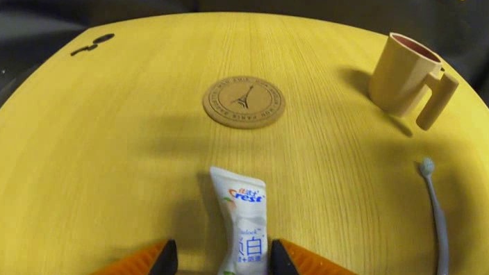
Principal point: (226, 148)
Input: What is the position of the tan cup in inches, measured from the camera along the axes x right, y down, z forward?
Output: (8.3, -4.0, 7.0)
